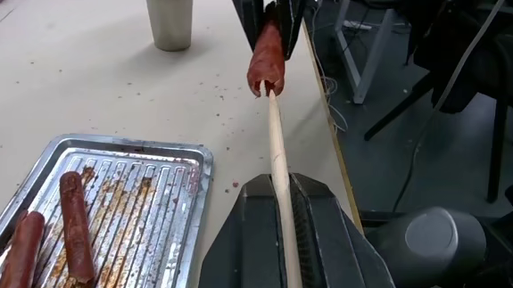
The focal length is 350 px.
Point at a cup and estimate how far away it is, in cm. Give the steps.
Location: (167, 7)
Endpoints: (148, 12), (192, 3)
Apparent size = √((192 − 148)² + (12 − 3)²) = 45 px
Physical size ≈ 5.3 cm
Distance = focal length × physical size ÷ apparent size = 350 × 5.3 ÷ 45 = 41.2 cm
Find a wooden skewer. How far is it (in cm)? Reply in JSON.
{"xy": [277, 158], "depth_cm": 10.6}
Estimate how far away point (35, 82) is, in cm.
36.3
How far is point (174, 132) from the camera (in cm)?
32.6
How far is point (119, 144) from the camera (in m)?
0.298
